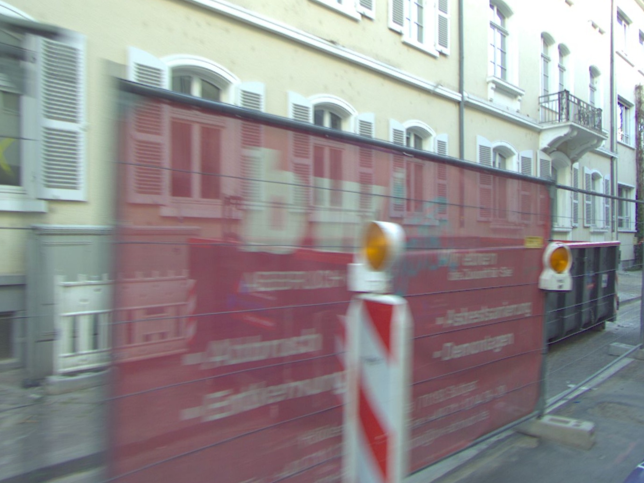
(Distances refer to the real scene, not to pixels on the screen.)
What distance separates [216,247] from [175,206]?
0.25m

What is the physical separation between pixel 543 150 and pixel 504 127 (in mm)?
2524

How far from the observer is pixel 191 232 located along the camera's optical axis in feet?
5.34

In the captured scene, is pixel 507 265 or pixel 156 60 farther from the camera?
pixel 507 265

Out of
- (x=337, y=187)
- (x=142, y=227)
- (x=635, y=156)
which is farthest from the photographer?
(x=635, y=156)

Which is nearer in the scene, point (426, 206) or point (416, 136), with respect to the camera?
point (426, 206)

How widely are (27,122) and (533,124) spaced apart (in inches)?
554

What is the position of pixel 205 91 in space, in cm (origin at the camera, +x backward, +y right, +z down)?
(-155, -40, -49)

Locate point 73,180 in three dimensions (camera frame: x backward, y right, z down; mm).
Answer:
(-1278, -714, -168)

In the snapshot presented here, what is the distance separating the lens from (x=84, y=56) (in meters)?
1.38

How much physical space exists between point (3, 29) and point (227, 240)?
0.93 meters

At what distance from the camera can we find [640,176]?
2414 centimetres

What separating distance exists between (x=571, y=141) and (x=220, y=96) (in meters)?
18.3

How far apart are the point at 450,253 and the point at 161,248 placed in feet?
6.28

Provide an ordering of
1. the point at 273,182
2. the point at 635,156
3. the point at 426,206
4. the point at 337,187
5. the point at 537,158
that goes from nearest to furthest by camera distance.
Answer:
the point at 273,182 → the point at 337,187 → the point at 426,206 → the point at 537,158 → the point at 635,156

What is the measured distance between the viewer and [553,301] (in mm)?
6402

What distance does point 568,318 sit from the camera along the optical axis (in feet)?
22.1

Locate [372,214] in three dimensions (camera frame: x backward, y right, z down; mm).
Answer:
(-2278, 239, -128)

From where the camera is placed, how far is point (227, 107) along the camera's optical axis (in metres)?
1.63

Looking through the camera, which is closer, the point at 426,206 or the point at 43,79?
the point at 43,79

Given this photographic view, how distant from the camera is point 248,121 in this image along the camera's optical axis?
1.67 m

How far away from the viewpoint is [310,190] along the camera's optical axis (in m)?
2.13

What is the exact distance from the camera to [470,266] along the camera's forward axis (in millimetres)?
3071
